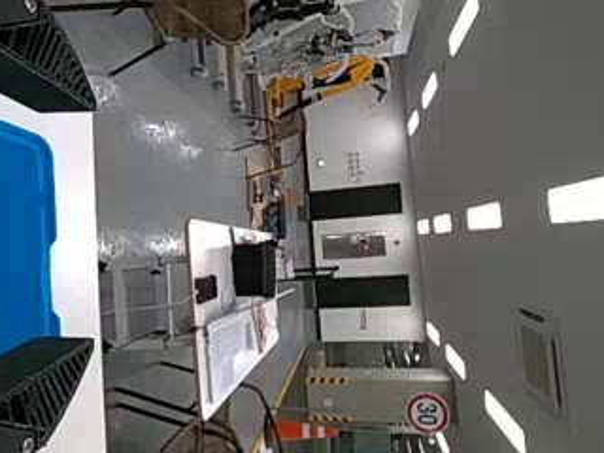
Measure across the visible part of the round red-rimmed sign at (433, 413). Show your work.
Physical size: about 45.7 cm
Opposite edges: (406, 413), (450, 413)
Size in the image = 450 - 406 = 44 px
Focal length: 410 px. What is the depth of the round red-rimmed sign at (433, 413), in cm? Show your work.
Distance = focal length * physical size / size in the image = 410 * 45.7 / 44 = 425.8 cm
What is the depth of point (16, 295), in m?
0.449
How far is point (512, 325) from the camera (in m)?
4.105
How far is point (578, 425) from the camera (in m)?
3.070
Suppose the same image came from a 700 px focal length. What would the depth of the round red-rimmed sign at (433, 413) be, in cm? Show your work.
Distance = focal length * physical size / size in the image = 700 * 45.7 / 44 = 727.0 cm
